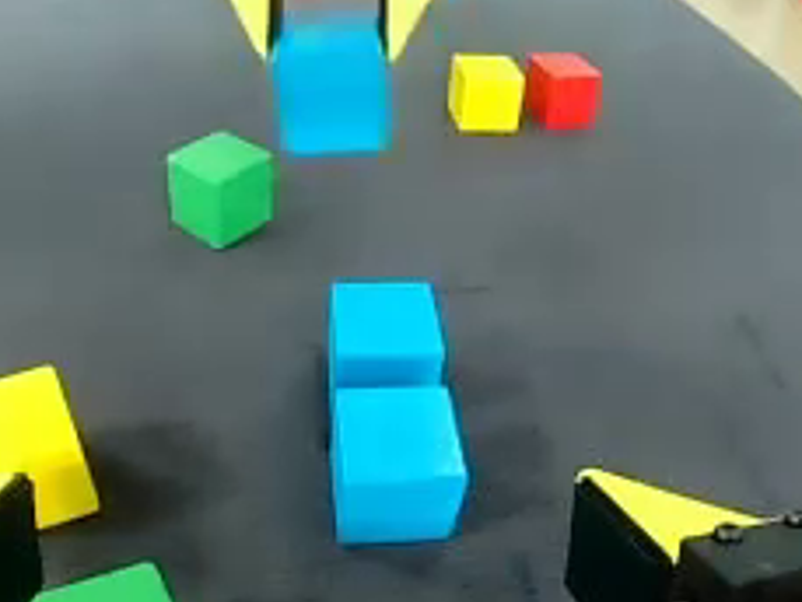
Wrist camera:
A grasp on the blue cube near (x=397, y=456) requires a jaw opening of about three centimetres.
